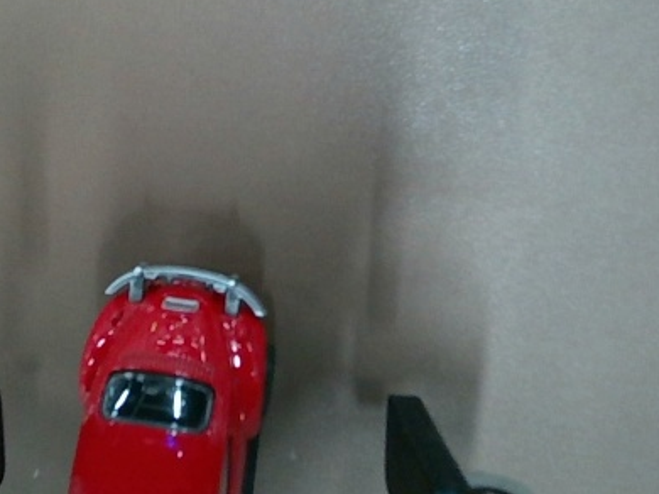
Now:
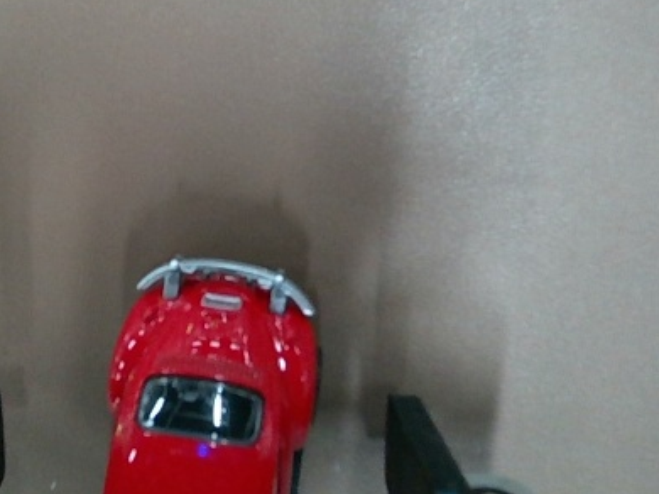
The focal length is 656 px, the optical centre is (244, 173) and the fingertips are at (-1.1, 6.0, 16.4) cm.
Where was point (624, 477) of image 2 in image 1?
[604, 471]
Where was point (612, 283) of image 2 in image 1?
[597, 282]
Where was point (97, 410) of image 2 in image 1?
[73, 403]
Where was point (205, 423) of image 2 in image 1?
[166, 414]
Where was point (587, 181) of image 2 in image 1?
[574, 183]
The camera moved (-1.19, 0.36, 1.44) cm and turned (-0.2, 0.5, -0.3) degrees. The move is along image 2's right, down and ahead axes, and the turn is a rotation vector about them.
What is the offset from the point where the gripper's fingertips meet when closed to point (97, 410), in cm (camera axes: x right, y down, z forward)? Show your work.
Match in image 1: (73, 403)
Lens distortion: small
Without the rotation = (73, 403) rotated by (0.2, -0.5, 0.3) degrees = (66, 400)
Disparity in x = 66 − 97 = -31 px
Pixels from centre = 66 − 244 = -178 px
Depth = (focal length × move right − pixels from centre × move ahead) / disparity = (656 × (-1.19) − (-178) × 1.44) / (-31) = (-780.64 − (-256.32)) / (-31) = -524.32 / (-31) = 16.9 cm
Right of the camera = (x − centre x) × depth / focal length = (97 − 244) × 16.9 / 656 = -3.8 cm
Down from the camera = (y − centre y) × depth / focal length = (410 − 173) × 16.9 / 656 = 6.1 cm
Offset = (right, down, depth) − fingertips = (-3.8, 6.1, 16.9) − (-1.1, 6.0, 16.4) = (-2.7, 0.1, 0.5) cm
Is that point where the fingertips would close? maybe
